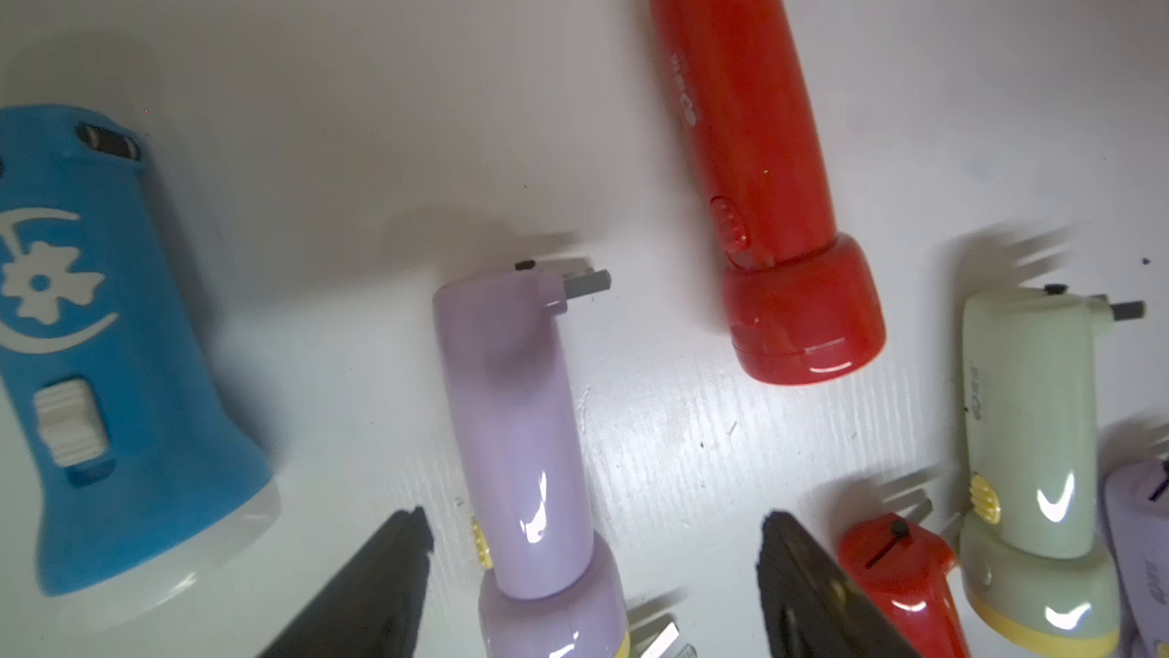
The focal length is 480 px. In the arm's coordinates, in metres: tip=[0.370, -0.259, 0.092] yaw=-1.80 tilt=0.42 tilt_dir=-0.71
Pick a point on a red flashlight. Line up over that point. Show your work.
Red flashlight: at (801, 301)
Where the gripper would land: (564, 440)
Gap right in the picture ≈ 0.069 m
Gap up in the picture ≈ 0.037 m
Picture right, in the arm's axes = (cos(yaw), sin(yaw)) = (cos(-1.80), sin(-1.80)) = (-0.227, -0.974)
Picture up, in the arm's axes = (-sin(yaw), cos(yaw)) = (0.974, -0.227)
Move = gap right × picture right + gap up × picture up = 0.069 × (-0.227, -0.974) + 0.037 × (0.974, -0.227) = (0.020, -0.076) m
Target = tip + move = (0.370, -0.259) + (0.020, -0.076) = (0.390, -0.335) m
Length of the move = √(0.020² + (-0.076)²) = 0.079 m
Lined up before the move (within 0.02 m)? 0.079 ≥ 0.02, so no
